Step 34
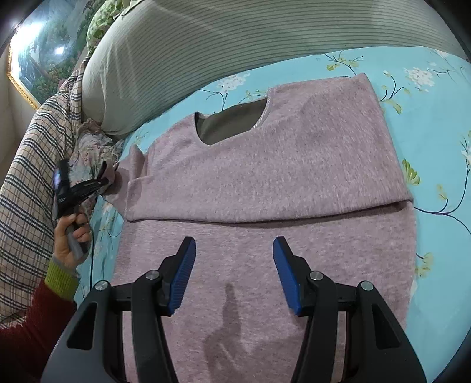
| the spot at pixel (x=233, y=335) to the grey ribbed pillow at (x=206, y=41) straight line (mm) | 507 |
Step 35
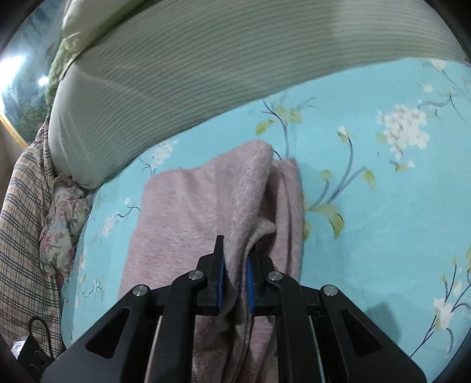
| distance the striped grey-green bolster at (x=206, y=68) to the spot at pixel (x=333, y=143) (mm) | 218 |
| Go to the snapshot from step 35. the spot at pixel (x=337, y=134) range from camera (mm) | 148 |
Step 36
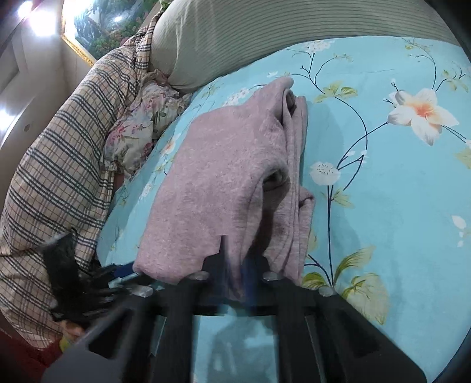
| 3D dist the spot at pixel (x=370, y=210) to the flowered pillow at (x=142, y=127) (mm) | 693 |
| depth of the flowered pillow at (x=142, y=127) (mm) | 574 |
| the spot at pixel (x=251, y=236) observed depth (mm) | 122 |
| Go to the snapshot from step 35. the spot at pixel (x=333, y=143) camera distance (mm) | 147 |
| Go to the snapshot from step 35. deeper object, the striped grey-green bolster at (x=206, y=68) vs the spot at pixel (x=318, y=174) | striped grey-green bolster at (x=206, y=68) |
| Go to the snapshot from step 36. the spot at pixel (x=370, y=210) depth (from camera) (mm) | 116 |
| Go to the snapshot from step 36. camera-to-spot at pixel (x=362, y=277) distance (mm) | 93 |
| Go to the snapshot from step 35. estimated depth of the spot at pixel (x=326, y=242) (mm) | 116 |
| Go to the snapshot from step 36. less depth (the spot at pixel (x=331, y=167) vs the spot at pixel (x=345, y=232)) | spot at pixel (x=345, y=232) |
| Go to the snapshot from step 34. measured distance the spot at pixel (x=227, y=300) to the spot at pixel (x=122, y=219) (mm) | 328 |
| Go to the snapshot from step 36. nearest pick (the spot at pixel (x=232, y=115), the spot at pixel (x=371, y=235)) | spot at pixel (x=371, y=235) |
